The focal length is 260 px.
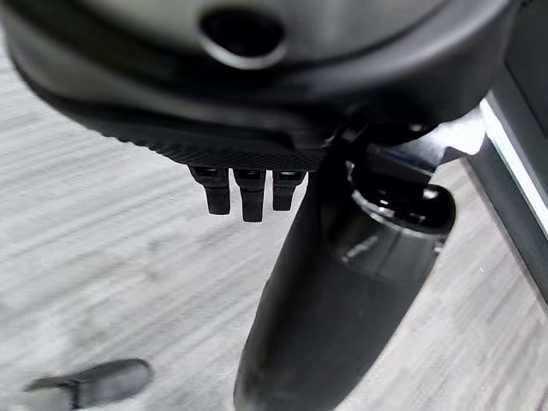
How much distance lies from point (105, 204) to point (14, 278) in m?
0.20

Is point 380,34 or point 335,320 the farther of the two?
point 335,320

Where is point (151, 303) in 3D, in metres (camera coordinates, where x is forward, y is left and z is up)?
(0.538, 0.281, -0.182)

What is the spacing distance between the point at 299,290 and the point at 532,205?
1.27m

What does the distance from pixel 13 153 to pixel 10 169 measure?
38 millimetres

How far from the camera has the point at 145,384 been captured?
0.50 m

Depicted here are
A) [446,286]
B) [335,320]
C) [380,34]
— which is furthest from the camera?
[446,286]

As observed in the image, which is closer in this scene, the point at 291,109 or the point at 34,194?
the point at 291,109

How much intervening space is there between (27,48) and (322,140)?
0.197ft

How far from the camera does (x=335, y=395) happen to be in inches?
3.20

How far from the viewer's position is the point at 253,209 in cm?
18.5

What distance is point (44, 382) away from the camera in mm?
447

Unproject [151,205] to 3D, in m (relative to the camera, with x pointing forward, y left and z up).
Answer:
(0.593, 0.310, 0.024)

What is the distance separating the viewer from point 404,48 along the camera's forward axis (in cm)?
4.6

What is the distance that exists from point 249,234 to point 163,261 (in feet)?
0.66

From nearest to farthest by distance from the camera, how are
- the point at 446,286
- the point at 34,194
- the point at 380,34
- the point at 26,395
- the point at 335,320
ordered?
the point at 380,34, the point at 335,320, the point at 26,395, the point at 34,194, the point at 446,286

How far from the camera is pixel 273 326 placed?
0.08 meters

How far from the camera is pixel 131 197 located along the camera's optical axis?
584 millimetres

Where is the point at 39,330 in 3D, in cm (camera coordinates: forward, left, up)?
(46.8, 45.2, -20.9)

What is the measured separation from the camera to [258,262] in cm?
63.5

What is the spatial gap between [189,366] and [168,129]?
0.60 meters

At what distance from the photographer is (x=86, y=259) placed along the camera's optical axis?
20.59 inches

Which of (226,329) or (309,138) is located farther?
(226,329)
